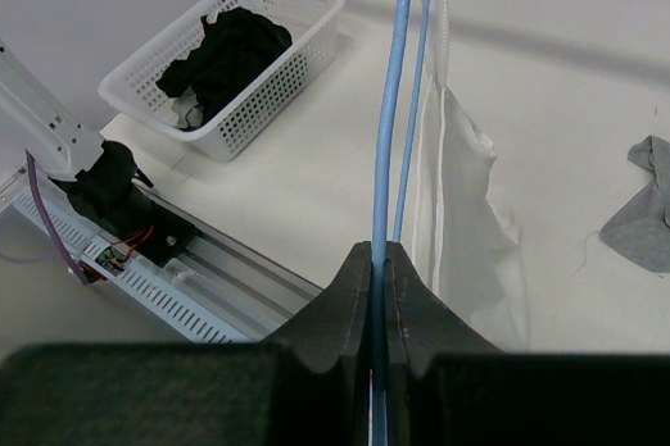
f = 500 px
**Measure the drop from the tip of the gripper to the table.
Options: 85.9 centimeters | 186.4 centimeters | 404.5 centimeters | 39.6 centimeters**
39.6 centimeters

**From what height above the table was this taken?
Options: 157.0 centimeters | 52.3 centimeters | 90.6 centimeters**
52.3 centimeters

